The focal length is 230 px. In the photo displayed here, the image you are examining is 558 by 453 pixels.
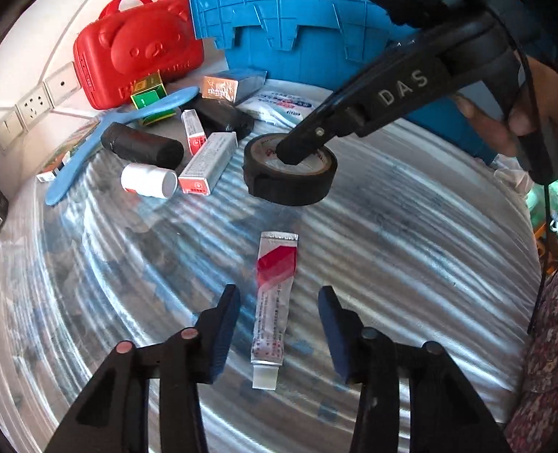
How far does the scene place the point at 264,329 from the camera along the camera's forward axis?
111 millimetres

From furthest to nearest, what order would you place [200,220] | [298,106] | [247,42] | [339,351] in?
[247,42] → [298,106] → [200,220] → [339,351]

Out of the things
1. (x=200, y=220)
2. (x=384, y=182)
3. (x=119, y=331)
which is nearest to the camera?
(x=119, y=331)

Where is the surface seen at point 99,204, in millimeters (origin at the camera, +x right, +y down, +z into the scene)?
(-182, -24, 173)

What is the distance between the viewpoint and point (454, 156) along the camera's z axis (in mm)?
213

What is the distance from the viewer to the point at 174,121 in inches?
10.39

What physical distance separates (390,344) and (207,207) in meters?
0.149

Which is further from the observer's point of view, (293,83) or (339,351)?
(293,83)

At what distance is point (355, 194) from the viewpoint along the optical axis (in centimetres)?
17.1

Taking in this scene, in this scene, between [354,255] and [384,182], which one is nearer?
[354,255]

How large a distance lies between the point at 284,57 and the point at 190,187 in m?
0.270

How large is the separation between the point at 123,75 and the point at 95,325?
0.448 meters

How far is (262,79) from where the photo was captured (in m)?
0.312

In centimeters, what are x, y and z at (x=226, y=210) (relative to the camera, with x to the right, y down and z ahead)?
(-3.9, -1.2, 16.3)

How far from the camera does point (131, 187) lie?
15.8 cm

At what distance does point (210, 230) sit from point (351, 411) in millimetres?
145

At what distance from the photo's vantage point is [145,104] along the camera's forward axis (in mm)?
252

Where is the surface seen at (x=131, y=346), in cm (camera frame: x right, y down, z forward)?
(-5.7, 4.6, 6.3)

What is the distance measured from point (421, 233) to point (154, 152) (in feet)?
0.780

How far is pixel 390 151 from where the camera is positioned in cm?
20.9

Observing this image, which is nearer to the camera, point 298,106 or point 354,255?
point 354,255

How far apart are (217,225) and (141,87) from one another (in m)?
0.302

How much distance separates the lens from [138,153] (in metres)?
0.182
